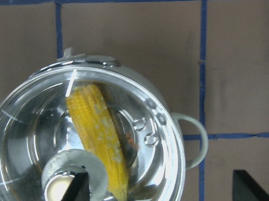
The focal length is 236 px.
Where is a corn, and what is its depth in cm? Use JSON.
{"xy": [97, 132], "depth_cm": 31.5}
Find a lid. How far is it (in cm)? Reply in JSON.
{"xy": [28, 142], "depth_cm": 33.3}
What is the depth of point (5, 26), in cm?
39.0
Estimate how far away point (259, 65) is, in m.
0.401
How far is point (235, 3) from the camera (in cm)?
39.0
